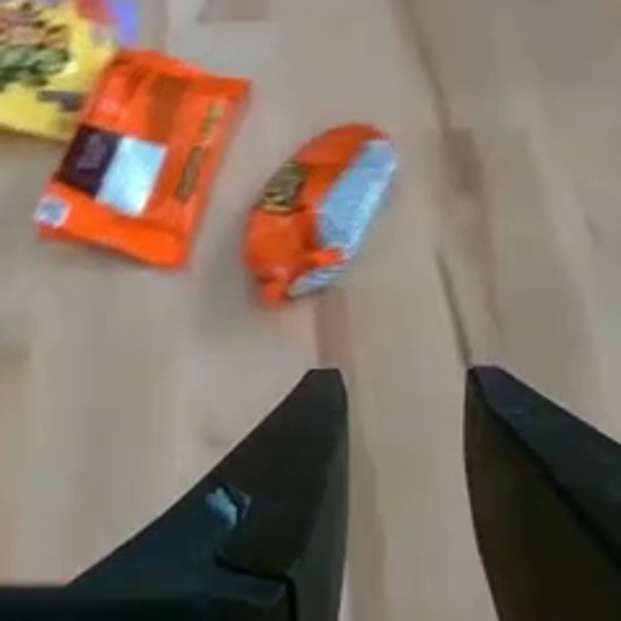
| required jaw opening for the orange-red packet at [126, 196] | 48 mm |
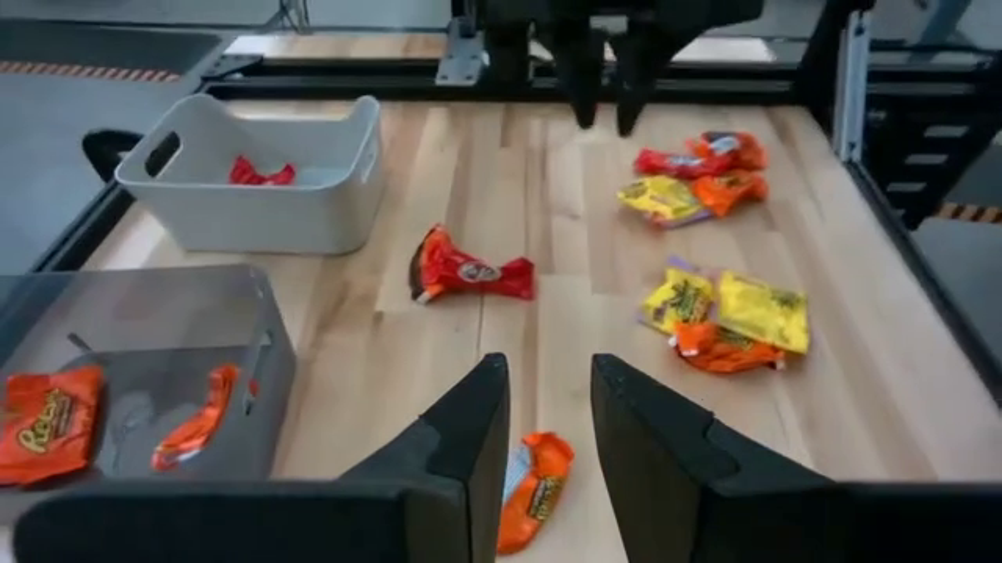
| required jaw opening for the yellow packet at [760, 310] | 67 mm |
